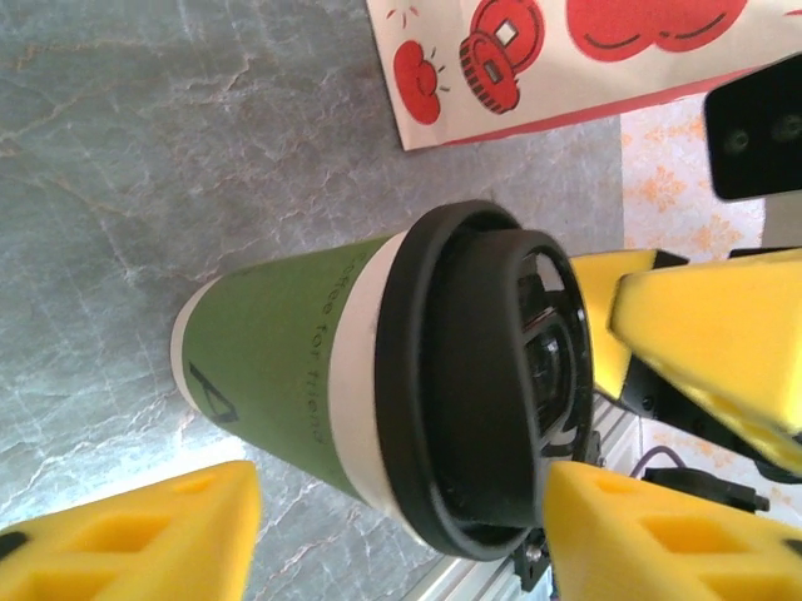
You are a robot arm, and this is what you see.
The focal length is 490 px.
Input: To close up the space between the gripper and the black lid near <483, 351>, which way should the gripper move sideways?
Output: right
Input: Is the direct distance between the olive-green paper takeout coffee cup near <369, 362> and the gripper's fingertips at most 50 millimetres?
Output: yes
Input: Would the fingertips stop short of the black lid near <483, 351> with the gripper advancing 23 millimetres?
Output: no
